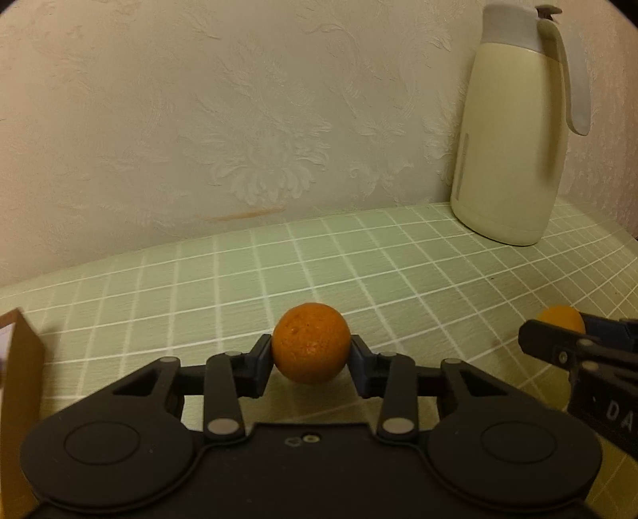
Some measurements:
1. closer one? the green checked tablecloth seen at (239, 271) / the dark orange tangerine seen at (311, 347)
the dark orange tangerine
2. width of the dark orange tangerine seen at (311, 347)?
approximately 3.7 centimeters
